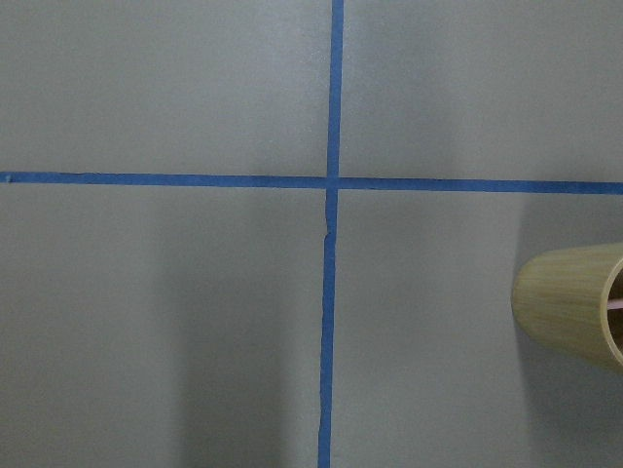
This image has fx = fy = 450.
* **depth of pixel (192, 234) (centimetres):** 38.7
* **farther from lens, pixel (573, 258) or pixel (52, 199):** pixel (52, 199)
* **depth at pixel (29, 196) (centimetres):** 39.8
